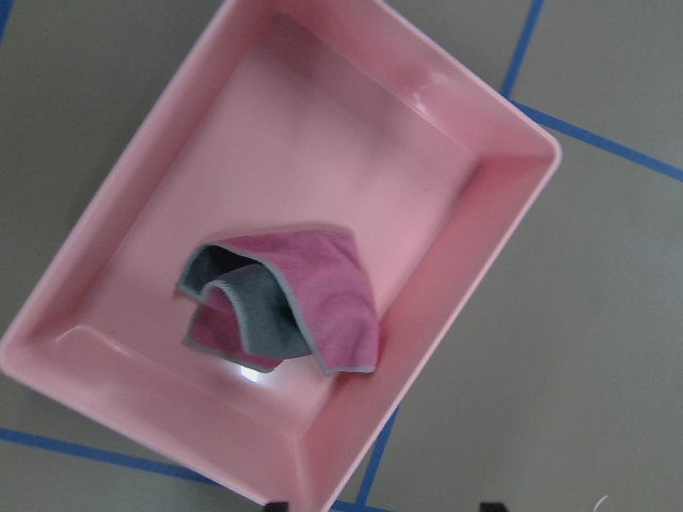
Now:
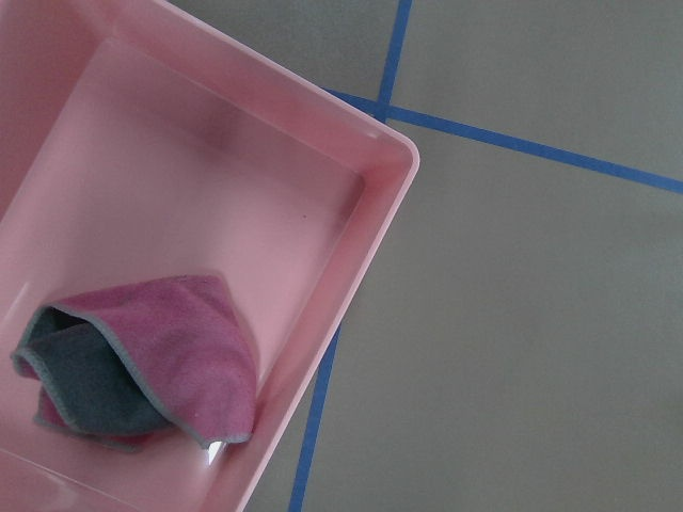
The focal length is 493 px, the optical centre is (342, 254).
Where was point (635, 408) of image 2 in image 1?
[636, 376]
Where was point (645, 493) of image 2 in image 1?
[641, 449]
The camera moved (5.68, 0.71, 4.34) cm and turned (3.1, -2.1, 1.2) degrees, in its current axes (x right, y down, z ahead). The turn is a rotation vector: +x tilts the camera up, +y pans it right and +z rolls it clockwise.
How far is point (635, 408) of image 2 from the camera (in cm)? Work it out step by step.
Same point in image 1: (636, 376)
Lens distortion: small
Without the rotation = (636, 376) rotated by (-3.1, 2.1, -1.2) degrees = (669, 401)
Shift in x = 669 − 635 = 34 px
Pixels from centre = 669 − 342 = 327 px
Depth = (focal length × move right − pixels from centre × move ahead) / shift = (493 × 5.68 − 327 × 4.34) / 34 = (2800.24 − 1419.18) / 34 = 1381.06 / 34 = 40.6 cm
